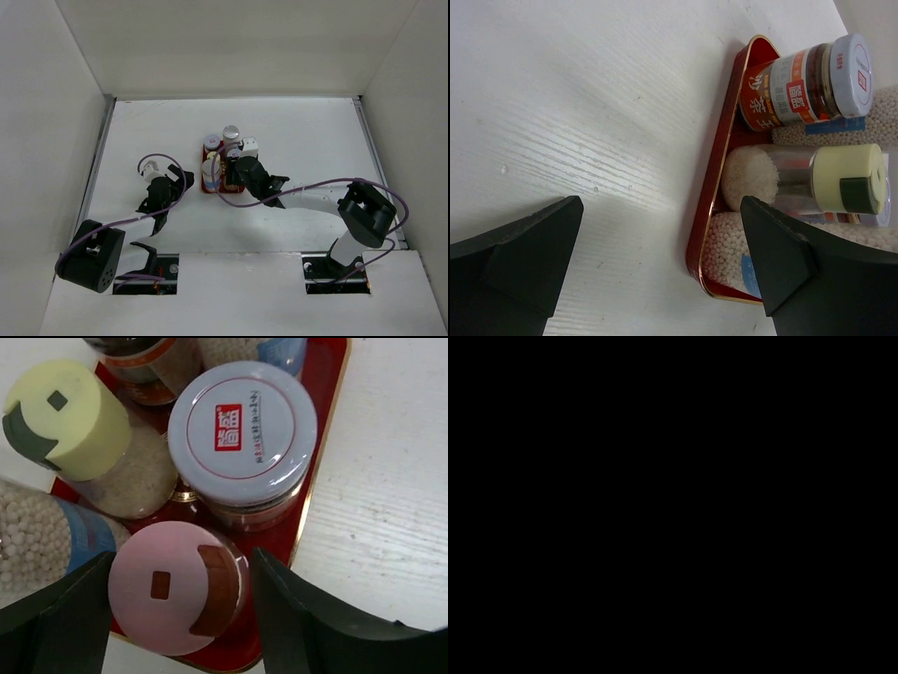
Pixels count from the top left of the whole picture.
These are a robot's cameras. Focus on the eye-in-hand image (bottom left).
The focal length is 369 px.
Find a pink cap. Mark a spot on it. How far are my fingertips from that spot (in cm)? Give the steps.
Where the fingertips would meet: pixel (183, 557), depth: about 14.9 cm
Pink cap: pixel (166, 610), depth: about 11.4 cm
Forward = object depth - fingertip depth = 11.4 - 14.9 = -3.5 cm
Right of the fingertips: about -0.4 cm
Down from the fingertips: about 1.2 cm
Straight-line distance = sqrt(forward^2 + right^2 + down^2) = sqrt((-3.5)^2 + (-0.4)^2 + 1.2^2) = 3.7 cm
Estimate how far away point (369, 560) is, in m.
0.223
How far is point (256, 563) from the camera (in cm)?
13.3
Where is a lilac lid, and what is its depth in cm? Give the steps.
Pixel: (242, 432)
Edges: (195, 489), (300, 384)
Span in the image = sqrt((300 - 195)^2 + (489 - 384)^2) = 148 px
Real span: about 6.1 cm
Depth = focal length * real span / span in the image = 369 * 6.1 / 148 = 15.2 cm
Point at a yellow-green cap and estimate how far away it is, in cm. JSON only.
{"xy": [73, 423], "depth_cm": 15.3}
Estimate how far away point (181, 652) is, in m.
0.113
